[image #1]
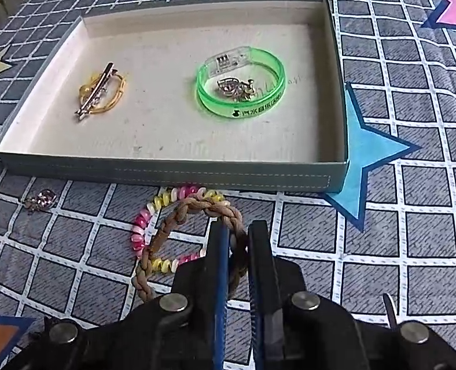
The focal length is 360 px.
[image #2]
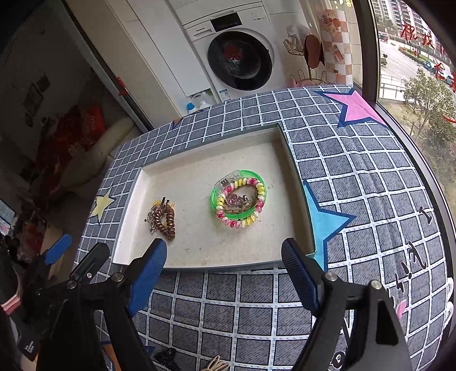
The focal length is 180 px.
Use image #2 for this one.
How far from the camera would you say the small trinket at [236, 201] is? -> Approx. 22.9 cm.
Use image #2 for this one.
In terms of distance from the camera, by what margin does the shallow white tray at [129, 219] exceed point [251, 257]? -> Approx. 9.1 cm.
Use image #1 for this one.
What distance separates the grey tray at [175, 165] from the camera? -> Approx. 23.4 cm.
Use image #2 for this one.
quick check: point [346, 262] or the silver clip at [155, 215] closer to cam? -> Point [346, 262].
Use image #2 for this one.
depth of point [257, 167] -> Approx. 27.1 cm.
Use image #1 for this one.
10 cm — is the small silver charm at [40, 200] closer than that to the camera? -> Nope.
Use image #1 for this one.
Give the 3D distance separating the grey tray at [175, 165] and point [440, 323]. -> Approx. 20.1 cm.
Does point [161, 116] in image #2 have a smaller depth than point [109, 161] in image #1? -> Nope.
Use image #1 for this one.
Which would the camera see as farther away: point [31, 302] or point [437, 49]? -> Point [437, 49].
